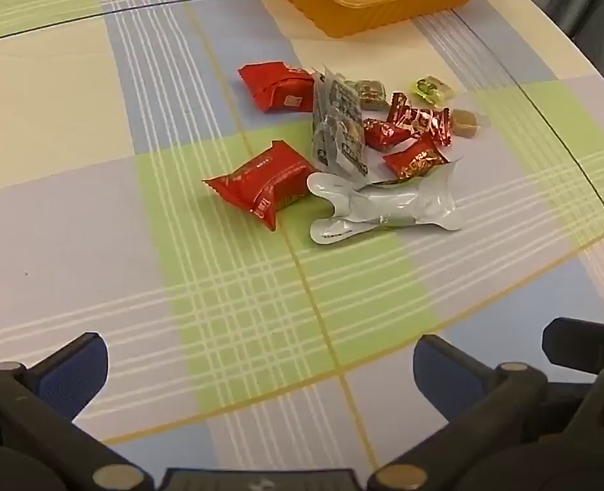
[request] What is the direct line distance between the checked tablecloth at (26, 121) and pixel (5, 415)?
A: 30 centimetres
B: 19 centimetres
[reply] A
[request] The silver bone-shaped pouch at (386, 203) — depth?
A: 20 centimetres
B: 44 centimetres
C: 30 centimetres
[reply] C
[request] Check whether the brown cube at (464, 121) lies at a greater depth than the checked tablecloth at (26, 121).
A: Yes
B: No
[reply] A
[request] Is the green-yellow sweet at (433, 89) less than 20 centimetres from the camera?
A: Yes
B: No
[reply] B
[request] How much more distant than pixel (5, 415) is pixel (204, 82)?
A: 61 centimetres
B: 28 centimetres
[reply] B
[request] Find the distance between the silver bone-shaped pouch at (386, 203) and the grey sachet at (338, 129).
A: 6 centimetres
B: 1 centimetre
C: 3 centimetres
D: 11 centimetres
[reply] A
